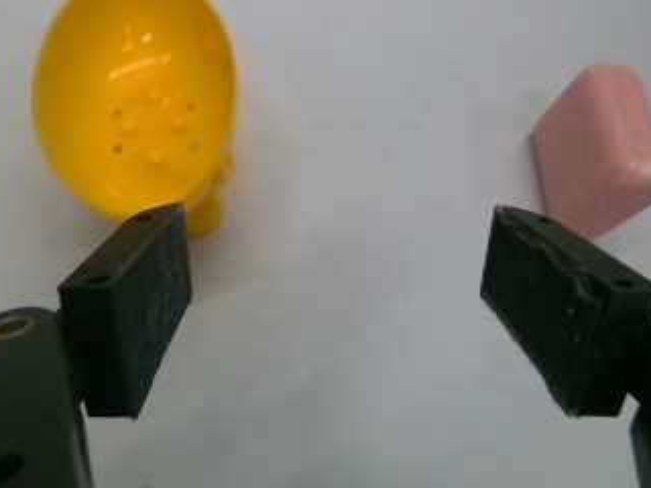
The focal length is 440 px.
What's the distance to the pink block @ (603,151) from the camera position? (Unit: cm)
~20.2 cm.

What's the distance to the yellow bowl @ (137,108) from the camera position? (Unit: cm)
~18.2 cm.

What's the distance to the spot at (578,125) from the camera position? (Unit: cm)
~22.0 cm.

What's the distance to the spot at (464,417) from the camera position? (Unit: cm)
~18.5 cm.

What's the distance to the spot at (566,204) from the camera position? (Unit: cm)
~22.1 cm.

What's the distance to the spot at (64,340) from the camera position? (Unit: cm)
~7.3 cm.

